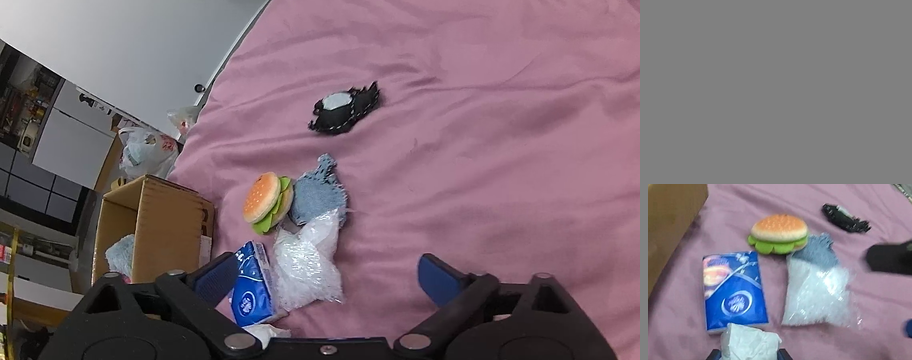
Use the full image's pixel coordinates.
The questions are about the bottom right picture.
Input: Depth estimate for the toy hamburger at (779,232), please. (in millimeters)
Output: 189 millimeters
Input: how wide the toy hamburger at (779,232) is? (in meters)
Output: 0.059 meters
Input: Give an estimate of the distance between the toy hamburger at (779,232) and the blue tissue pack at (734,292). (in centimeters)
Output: 7.2 centimeters
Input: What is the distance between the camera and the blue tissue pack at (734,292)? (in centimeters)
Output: 17.0 centimeters
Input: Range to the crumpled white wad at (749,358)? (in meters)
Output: 0.130 meters
